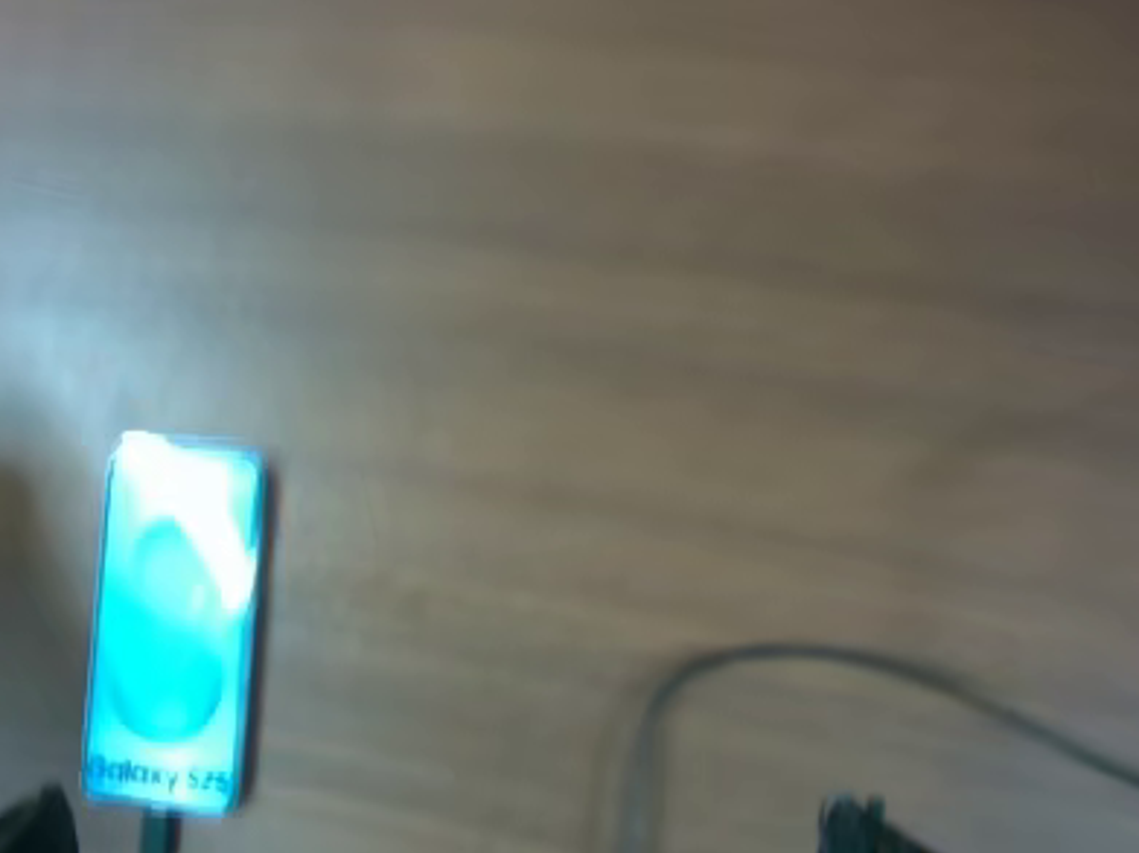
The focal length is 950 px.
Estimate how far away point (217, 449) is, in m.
0.402
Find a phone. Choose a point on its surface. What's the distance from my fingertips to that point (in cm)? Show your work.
Where the fingertips would meet: pixel (443, 847), depth ≈ 9.5 cm
Phone: pixel (173, 691), depth ≈ 38.8 cm
Ahead = object depth - fingertip depth = 38.8 - 9.5 = 29.3 cm
Right of the fingertips ≈ -11.2 cm
Down from the fingertips ≈ 4.4 cm
Total distance = √(ahead² + right² + down²) = √(29.3² + (-11.2)² + 4.4²) = 31.7 cm
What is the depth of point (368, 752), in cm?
38.1
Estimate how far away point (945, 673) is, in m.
0.352
